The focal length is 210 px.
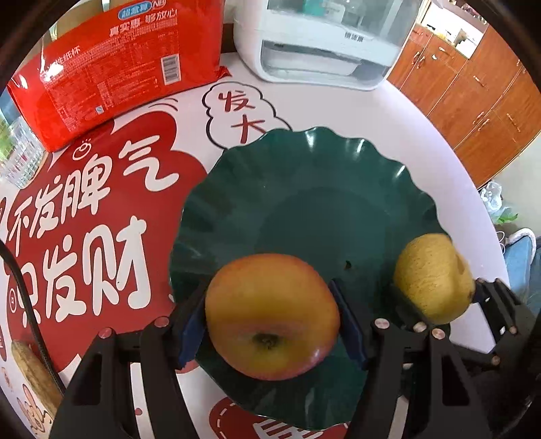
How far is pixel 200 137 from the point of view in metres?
0.185

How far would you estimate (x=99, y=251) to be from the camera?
129mm

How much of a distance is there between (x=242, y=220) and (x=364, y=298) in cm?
10.6

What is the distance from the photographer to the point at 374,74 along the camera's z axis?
25.0 cm

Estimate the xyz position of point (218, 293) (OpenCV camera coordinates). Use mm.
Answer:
(-20, 26, 79)

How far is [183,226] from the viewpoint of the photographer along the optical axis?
123mm

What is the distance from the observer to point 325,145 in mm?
171

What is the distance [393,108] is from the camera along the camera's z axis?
0.928 feet

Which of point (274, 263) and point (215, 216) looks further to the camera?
point (215, 216)

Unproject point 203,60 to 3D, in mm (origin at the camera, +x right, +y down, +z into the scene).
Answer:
(-82, -211, 186)

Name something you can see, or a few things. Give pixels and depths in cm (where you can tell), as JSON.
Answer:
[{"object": "red-orange apple", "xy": [270, 314], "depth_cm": 7.1}, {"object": "white appliance", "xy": [324, 44]}, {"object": "dark green scalloped plate", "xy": [304, 188], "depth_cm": 16.4}, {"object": "tablecloth", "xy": [101, 202], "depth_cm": 14.5}, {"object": "pear", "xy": [432, 276], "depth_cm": 9.6}]

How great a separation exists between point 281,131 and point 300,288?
0.449 feet

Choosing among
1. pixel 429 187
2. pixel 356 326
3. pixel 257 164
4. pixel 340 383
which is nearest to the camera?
pixel 356 326

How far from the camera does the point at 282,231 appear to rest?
0.148 m

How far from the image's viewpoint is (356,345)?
0.219ft

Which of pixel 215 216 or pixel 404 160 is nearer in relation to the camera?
pixel 215 216

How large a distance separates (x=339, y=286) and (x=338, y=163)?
120 millimetres

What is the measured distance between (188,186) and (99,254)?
0.321 feet
